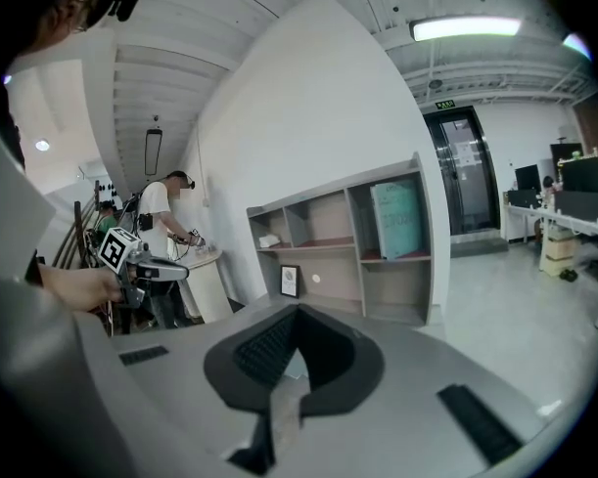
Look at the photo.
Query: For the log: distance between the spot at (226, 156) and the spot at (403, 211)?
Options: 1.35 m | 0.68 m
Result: 1.35 m
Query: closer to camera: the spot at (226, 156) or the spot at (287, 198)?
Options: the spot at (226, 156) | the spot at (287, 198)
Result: the spot at (287, 198)
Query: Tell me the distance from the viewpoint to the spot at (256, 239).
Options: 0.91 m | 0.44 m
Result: 0.91 m
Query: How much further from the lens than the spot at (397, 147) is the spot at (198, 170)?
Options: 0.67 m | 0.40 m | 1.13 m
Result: 1.13 m
